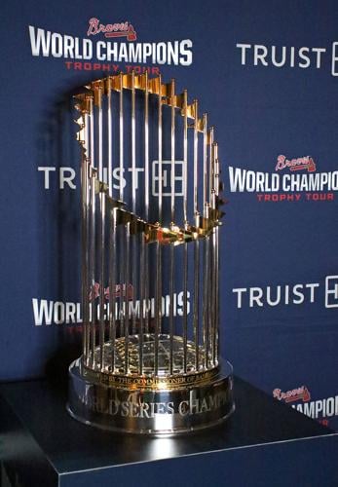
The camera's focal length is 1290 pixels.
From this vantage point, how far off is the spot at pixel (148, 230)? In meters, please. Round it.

~2.1m

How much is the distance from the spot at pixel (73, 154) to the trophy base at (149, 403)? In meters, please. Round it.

~0.5m

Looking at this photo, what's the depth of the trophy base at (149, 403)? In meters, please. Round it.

~2.1m

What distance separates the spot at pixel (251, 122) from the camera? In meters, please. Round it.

~2.6m

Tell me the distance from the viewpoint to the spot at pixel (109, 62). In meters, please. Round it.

~2.4m

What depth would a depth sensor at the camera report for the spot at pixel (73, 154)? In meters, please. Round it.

~2.4m

